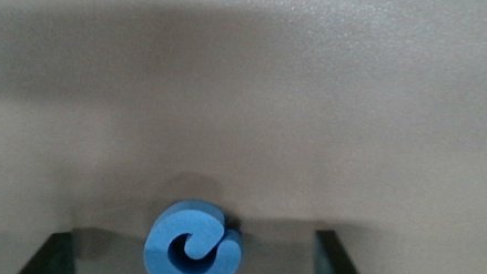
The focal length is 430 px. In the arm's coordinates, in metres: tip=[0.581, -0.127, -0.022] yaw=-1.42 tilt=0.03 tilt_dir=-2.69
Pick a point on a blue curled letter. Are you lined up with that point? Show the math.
Blue curled letter: at (189, 249)
Where the gripper would land: (195, 240)
Gap right in the picture ≈ -0.001 m
Gap up in the picture ≈ 0.008 m (as if seen from straight overhead; perspective puts the point's pixel below the landing spot)
Picture right, in the arm's axes = (cos(yaw), sin(yaw)) = (cos(-1.42), sin(-1.42)) = (0.150, -0.989)
Picture up, in the arm's axes = (-sin(yaw), cos(yaw)) = (0.989, 0.150)
Move = gap right × picture right + gap up × picture up = -0.001 × (0.150, -0.989) + 0.008 × (0.989, 0.150) = (0.008, 0.002) m
New position = tip + move = (0.581, -0.127) + (0.008, 0.002) = (0.589, -0.125) m
Length of the move = √(0.008² + 0.002²) = 0.008 m
Lined up (within 0.02 m)? 0.008 < 0.02, so yes
